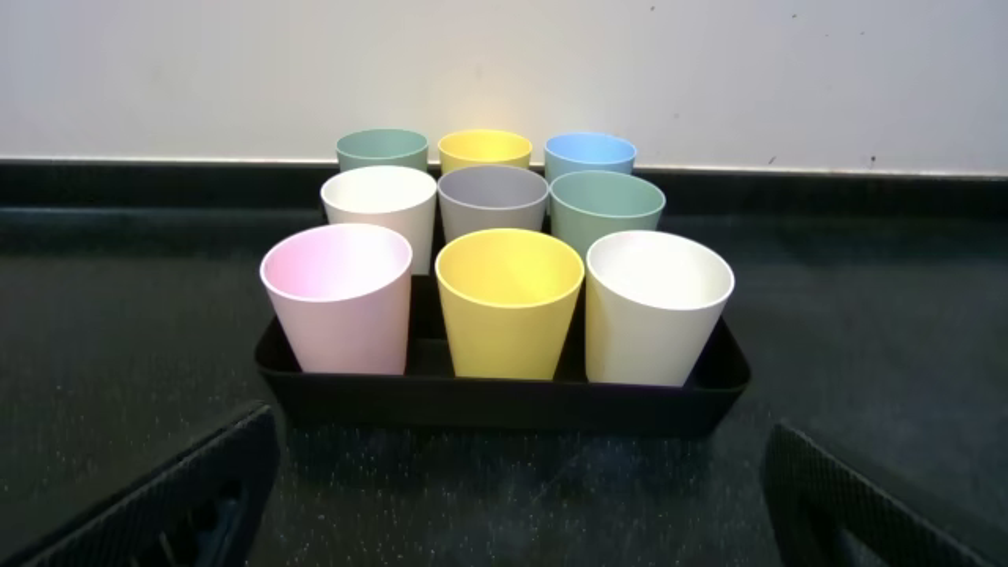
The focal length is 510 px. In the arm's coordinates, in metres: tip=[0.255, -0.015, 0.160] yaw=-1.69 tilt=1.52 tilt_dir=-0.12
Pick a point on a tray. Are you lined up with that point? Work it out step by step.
Tray: pixel (504, 400)
Where the gripper would land, going straight down: below the image
Offset right in the image ≈ 0.001 m
Offset up in the image ≈ 0.133 m
Image right, in the arm's axes = (cos(yaw), sin(yaw)) = (cos(-1.69), sin(-1.69)) = (-0.119, -0.993)
Image up, in the arm's axes = (-sin(yaw), cos(yaw)) = (0.993, -0.119)
Move = offset right × image right + offset up × image up = 0.001 × (-0.119, -0.993) + 0.133 × (0.993, -0.119) = (0.132, -0.017) m
Target = tip + move = (0.255, -0.015) + (0.132, -0.017) = (0.387, -0.032) m
Distance to move = √(0.132² + (-0.017)²) = 0.133 m
Lined up (within 0.02 m)? 0.133 ≥ 0.02, so no
